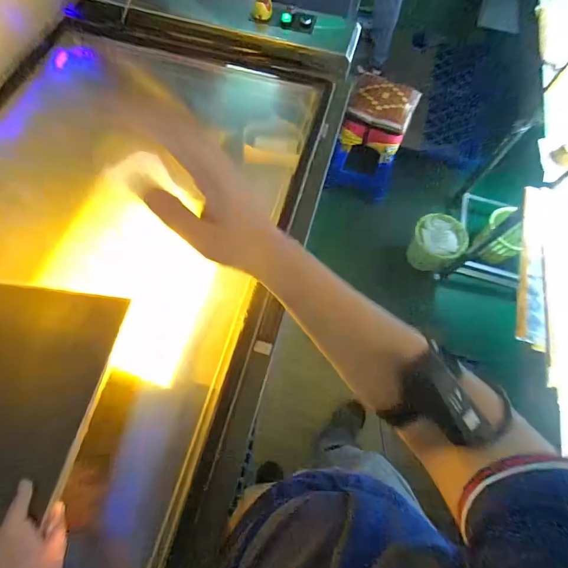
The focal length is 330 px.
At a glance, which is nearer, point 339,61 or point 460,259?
point 339,61

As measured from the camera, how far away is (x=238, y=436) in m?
0.581

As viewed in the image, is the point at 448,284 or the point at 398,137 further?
the point at 448,284

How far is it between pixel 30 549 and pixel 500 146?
223.2 centimetres

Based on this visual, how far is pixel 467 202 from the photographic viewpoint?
6.468 ft

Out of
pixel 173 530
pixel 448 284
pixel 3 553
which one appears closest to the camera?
pixel 3 553

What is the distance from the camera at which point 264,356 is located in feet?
2.080

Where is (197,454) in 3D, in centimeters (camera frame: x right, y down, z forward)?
(-14.5, 28.6, 55.3)

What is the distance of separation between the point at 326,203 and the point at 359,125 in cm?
46.0

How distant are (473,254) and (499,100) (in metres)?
0.822

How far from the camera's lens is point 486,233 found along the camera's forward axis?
1710 mm

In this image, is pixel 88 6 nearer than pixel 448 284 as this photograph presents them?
Yes

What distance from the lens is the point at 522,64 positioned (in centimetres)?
157.2

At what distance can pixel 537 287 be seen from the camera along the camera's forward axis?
3.201 ft

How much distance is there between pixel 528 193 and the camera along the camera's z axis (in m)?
1.151

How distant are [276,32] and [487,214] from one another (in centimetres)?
150.2

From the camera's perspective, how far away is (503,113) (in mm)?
1696

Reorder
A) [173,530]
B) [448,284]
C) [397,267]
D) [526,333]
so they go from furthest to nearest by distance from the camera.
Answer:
1. [397,267]
2. [448,284]
3. [526,333]
4. [173,530]

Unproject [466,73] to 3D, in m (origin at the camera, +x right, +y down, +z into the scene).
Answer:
(1.037, -1.198, 1.880)

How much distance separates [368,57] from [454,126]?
0.699 meters

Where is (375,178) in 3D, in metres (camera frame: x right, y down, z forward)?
(0.507, -0.585, 1.825)

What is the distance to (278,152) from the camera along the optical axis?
110.6cm

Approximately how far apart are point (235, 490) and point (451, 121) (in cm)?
224.6
